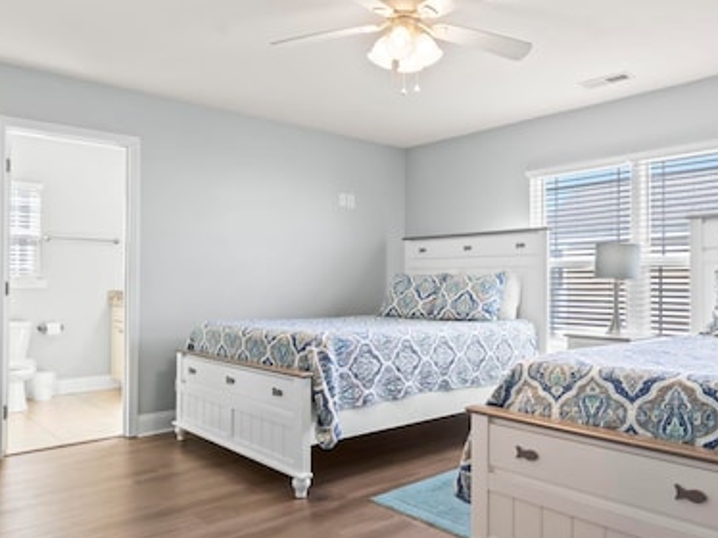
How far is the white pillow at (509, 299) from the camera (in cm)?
472.3
